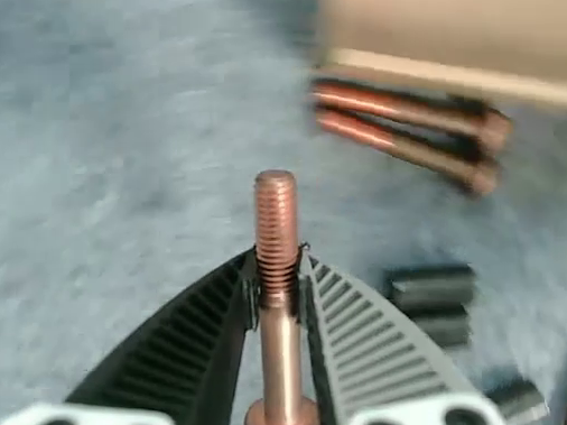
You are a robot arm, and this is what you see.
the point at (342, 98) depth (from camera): 19.8 cm
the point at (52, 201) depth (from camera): 20.2 cm
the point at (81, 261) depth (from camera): 20.8 cm
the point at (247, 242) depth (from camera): 21.3 cm
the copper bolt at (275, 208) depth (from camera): 11.7 cm
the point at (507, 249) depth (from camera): 22.3 cm
